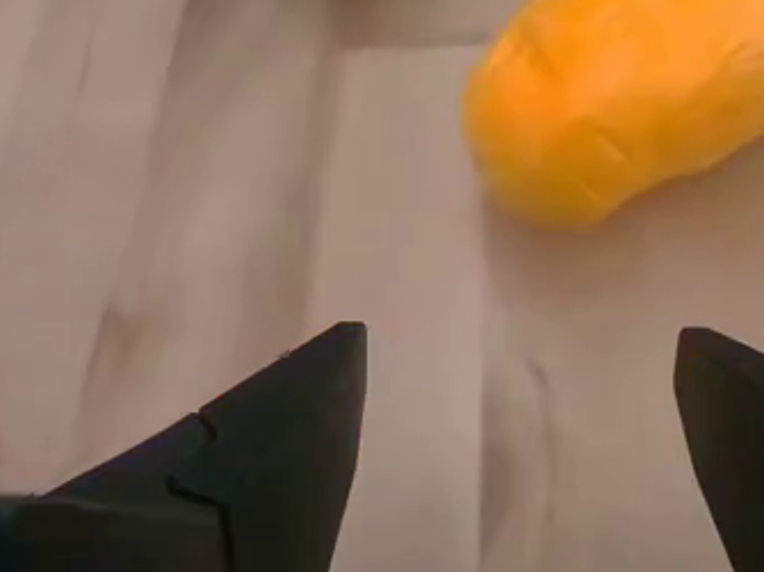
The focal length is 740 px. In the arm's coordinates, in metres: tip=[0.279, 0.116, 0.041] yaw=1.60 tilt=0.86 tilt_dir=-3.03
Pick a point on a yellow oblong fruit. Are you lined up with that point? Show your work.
Yellow oblong fruit: pixel (696, 30)
Spot straight below the gripper: (541, 434)
Offset right in the picture ≈ 0.034 m
Offset up in the picture ≈ 0.066 m
Picture right, in the arm's axes = (cos(yaw), sin(yaw)) = (cos(1.60), sin(1.60)) = (-0.029, 1.000)
Picture up, in the arm's axes = (-sin(yaw), cos(yaw)) = (-1.000, -0.029)
Move = offset right · picture right + offset up · picture up = 0.034 · (-0.029, 1.000) + 0.066 · (-1.000, -0.029) = (-0.067, 0.032) m
New position = tip + move = (0.279, 0.116) + (-0.067, 0.032) = (0.212, 0.148) m
Distance to move = √((-0.067)² + 0.032²) = 0.074 m
Lined up (within 0.02 m)? 0.074 ≥ 0.02, so no
